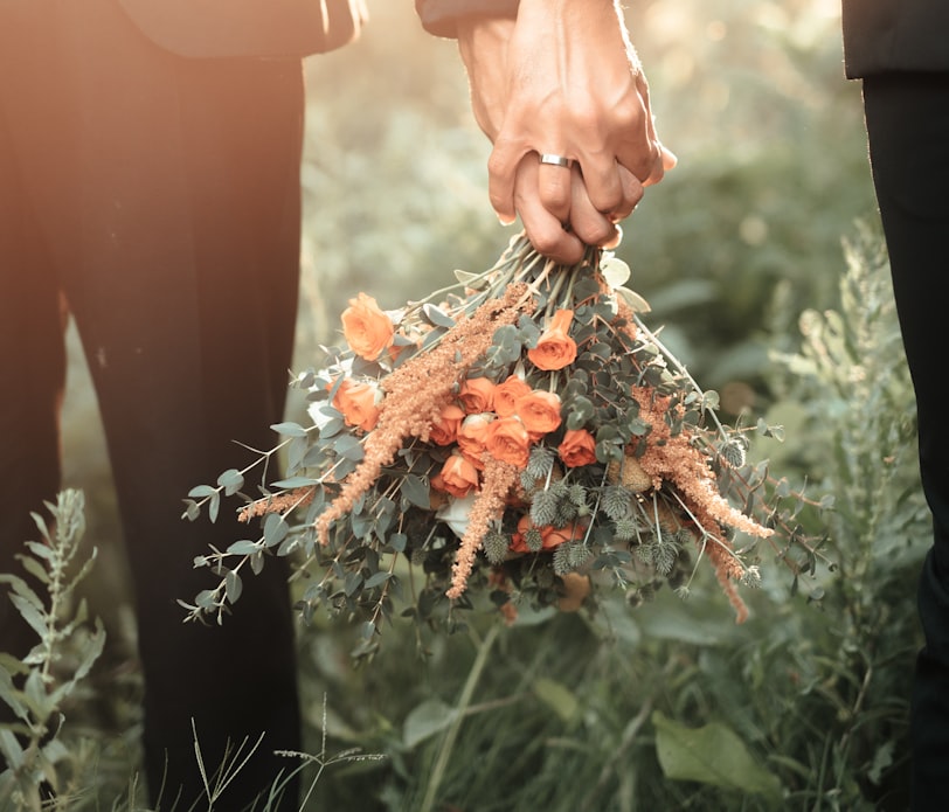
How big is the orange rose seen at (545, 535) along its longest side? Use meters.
0.051 meters

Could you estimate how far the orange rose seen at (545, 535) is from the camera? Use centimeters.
113.4 centimeters

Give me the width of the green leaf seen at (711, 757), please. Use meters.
0.051 meters

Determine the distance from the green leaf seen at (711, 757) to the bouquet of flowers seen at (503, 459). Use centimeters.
42.1 centimeters

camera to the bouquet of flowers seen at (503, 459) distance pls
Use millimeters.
1100 millimeters

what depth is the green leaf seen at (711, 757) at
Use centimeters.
138.5 centimeters

